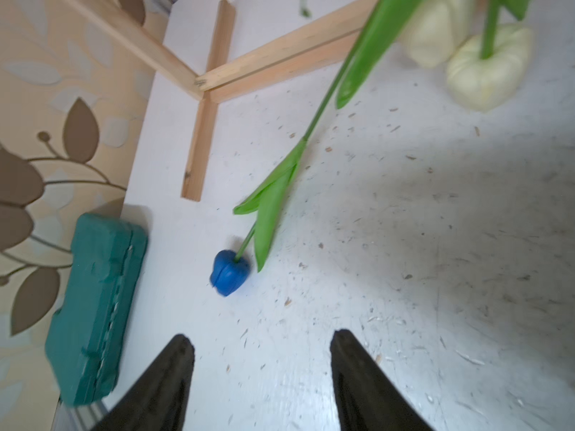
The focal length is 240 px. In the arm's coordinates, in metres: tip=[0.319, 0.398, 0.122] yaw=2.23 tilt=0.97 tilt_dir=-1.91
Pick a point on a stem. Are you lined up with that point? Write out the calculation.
Stem: pixel (487, 39)
Going straight down, the gripper lands at: (351, 323)
Gap right in the image ≈ 0.104 m
Gap up in the image ≈ 0.156 m
Image right, in the arm's axes = (cos(yaw), sin(yaw)) = (cos(2.23), sin(2.23)) = (-0.612, 0.790)
Image up, in the arm's axes = (-sin(yaw), cos(yaw)) = (-0.790, -0.612)
Move = gap right × image right + gap up × image up = 0.104 × (-0.612, 0.790) + 0.156 × (-0.790, -0.612) = (-0.187, -0.013) m
New position = tip + move = (0.319, 0.398) + (-0.187, -0.013) = (0.132, 0.385) m
Length of the move = √((-0.187)² + (-0.013)²) = 0.187 m
Lined up (within 0.02 m)? 0.187 ≥ 0.02, so no
